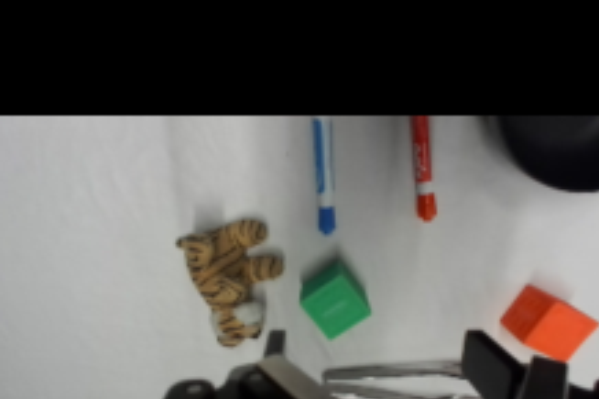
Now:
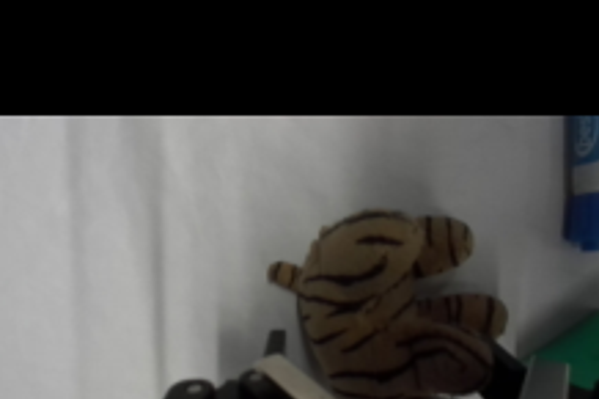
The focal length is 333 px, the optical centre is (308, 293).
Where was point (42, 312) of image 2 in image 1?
[68, 262]
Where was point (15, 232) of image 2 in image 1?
[45, 222]
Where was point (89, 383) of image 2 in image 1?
[98, 296]
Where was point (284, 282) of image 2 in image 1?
[185, 248]
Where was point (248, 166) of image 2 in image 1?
[159, 188]
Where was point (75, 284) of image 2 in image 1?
[82, 249]
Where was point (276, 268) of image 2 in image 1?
[180, 241]
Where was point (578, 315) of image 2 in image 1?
[328, 262]
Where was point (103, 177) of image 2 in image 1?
[85, 194]
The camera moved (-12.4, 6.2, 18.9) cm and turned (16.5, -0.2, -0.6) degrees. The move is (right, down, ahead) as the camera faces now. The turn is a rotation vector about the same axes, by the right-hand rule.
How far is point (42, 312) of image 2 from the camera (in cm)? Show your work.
In image 1: (68, 262)
Lens distortion: small
With the camera's turn undone = (68, 262) rotated by (-16.5, 0.2, 0.6) degrees = (66, 356)
Disparity in y = 356 - 312 = 44 px
Pixels from centre = 356 - 293 = 63 px
Depth = (focal length · move down - pixels from centre · move ahead) / disparity = (333 · 6.2 - 63 · 18.9) / 44 = (2064.6 - 1190.7) / 44 = 873.9 / 44 = 19.9 cm
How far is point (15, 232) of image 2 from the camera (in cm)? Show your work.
In image 1: (45, 222)
Lens distortion: small
With the camera's turn undone = (45, 222) rotated by (-16.5, 0.2, 0.6) degrees = (52, 316)
Disparity in y = 316 - 232 = 84 px
Pixels from centre = 316 - 293 = 23 px
Depth = (focal length · move down - pixels from centre · move ahead) / disparity = (333 · 6.2 - 23 · 18.9) / 84 = (2064.6 - 434.7) / 84 = 1629.9 / 84 = 19.4 cm
